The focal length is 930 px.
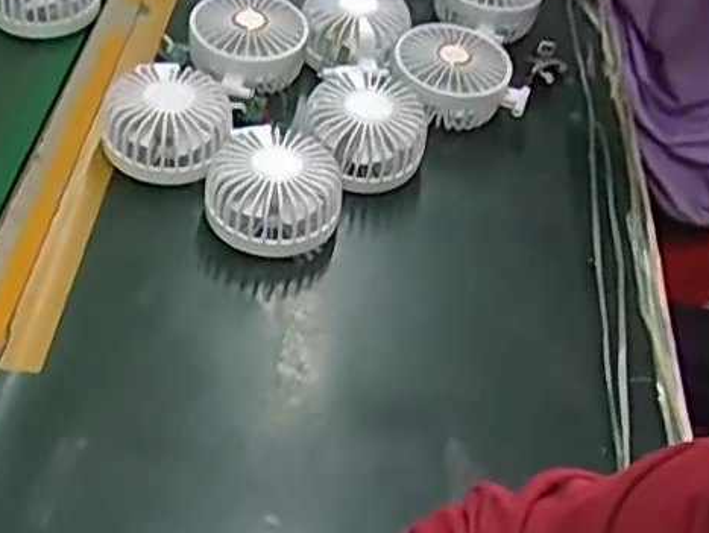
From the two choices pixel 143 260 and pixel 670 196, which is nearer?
pixel 143 260

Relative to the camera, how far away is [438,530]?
0.399m

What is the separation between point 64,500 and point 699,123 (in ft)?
2.297

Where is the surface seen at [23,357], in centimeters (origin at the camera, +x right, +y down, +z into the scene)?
(-18.6, 5.1, 51.5)

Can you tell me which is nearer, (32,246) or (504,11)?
(32,246)

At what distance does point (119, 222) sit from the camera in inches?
23.08

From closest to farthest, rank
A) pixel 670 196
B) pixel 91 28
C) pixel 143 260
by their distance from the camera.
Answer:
1. pixel 143 260
2. pixel 91 28
3. pixel 670 196

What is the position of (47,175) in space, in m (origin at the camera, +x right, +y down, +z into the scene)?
(-0.203, -0.060, 0.606)

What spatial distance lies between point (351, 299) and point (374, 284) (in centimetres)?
1.8

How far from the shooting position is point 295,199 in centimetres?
57.3

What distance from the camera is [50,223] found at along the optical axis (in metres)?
0.575

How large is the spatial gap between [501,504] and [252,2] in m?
0.457

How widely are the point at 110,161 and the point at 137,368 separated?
158 mm

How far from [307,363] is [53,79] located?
1.182 feet

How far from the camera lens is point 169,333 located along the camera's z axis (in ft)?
1.808

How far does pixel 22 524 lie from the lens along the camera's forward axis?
46.1 centimetres

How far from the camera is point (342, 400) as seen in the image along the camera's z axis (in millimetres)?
543

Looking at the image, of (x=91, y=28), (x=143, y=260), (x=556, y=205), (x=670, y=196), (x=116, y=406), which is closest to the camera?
(x=116, y=406)

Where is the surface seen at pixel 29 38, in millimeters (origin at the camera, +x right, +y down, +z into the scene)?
(-258, -181, 724)

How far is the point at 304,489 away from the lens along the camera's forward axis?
0.513 m

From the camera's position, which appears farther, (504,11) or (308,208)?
(504,11)

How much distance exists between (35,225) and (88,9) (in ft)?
0.791

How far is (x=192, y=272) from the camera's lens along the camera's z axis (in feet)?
1.926
